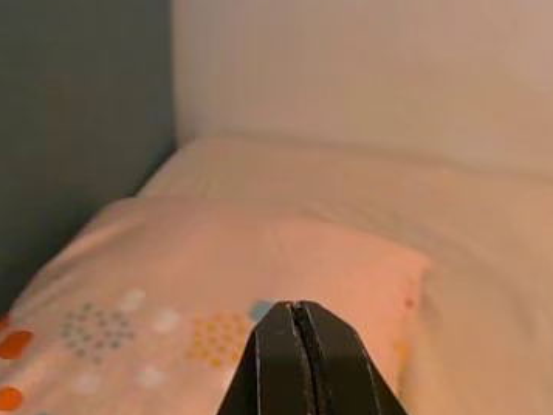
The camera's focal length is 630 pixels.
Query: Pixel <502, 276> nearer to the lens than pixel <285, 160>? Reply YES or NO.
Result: YES
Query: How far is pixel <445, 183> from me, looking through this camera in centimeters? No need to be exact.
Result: Around 85 cm.
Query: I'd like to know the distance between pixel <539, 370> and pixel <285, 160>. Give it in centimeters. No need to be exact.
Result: Close to 43 cm.
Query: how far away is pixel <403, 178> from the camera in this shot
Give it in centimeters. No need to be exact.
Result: 86 cm from the camera.
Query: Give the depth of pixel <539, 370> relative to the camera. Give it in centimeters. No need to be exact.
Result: Depth: 59 cm.
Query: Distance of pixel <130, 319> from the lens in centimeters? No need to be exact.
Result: Looks like 44 cm.
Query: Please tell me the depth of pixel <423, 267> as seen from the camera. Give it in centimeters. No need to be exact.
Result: Around 66 cm.
